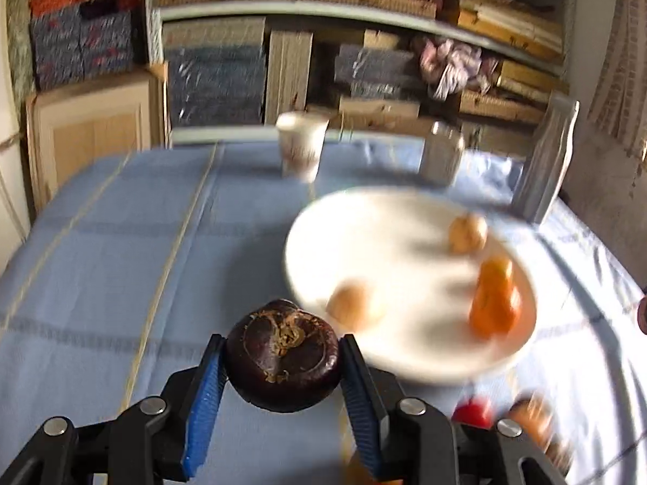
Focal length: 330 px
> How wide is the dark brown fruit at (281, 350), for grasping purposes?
3.9 cm
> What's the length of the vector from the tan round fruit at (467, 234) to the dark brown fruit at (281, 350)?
29.3 cm
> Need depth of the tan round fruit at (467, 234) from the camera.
31.5 cm
